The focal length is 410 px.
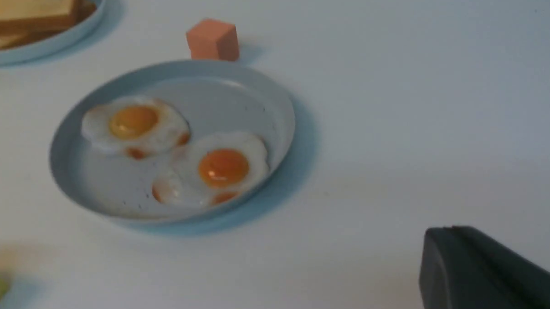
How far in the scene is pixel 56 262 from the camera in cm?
26.7

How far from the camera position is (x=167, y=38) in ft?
1.508

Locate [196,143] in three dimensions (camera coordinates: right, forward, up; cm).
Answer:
(-6.2, 32.6, 0.9)

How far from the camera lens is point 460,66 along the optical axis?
0.389 meters

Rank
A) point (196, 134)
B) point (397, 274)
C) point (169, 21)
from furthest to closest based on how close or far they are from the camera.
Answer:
point (169, 21), point (196, 134), point (397, 274)

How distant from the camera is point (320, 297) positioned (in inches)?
9.32

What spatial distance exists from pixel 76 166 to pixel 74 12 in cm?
21.7

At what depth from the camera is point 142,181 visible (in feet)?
1.005

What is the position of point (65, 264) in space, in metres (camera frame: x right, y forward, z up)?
(-0.131, 0.265, -0.069)

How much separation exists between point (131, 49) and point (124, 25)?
5.8 cm

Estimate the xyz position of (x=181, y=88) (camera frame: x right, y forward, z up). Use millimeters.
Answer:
(-85, 383, 60)

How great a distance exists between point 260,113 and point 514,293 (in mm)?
287

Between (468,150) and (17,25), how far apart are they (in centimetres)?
45.1

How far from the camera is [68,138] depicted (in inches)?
13.04

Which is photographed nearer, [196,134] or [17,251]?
[17,251]

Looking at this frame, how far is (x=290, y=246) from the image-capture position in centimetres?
26.2

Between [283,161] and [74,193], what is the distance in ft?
0.490

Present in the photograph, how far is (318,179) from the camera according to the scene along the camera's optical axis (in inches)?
11.88

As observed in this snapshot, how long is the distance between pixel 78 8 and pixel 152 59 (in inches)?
4.45

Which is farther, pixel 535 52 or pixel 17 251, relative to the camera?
pixel 535 52

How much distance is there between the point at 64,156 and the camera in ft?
1.048

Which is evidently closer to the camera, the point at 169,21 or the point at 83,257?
the point at 83,257

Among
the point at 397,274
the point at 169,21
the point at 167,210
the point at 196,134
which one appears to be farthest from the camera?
the point at 169,21
